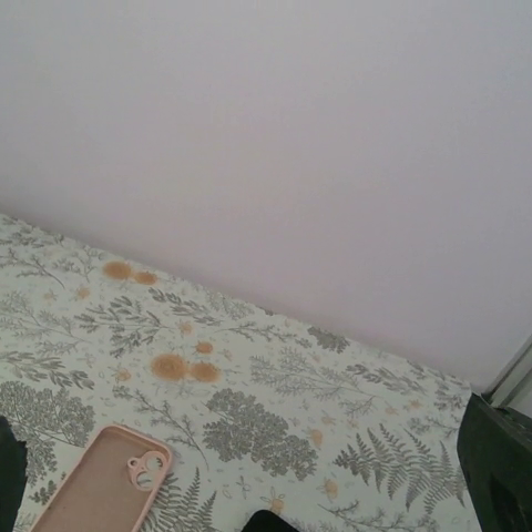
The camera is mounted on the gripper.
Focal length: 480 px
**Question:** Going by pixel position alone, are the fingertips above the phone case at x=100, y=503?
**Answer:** Yes.

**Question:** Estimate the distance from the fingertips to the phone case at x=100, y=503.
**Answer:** My estimate: 37 cm.

